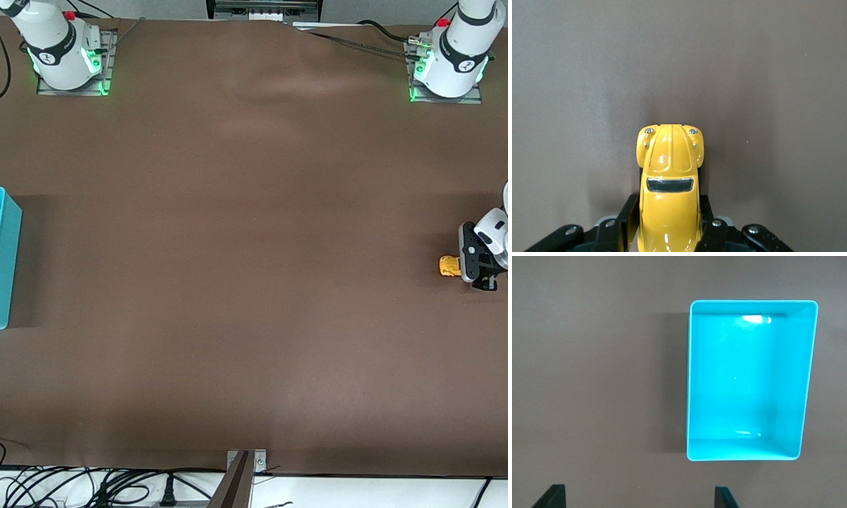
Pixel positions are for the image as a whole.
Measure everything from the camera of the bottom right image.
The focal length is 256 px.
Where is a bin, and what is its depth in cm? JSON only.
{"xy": [749, 379], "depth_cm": 60.3}
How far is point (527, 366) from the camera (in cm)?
59.8
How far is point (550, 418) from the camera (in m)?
0.623
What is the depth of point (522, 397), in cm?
61.3
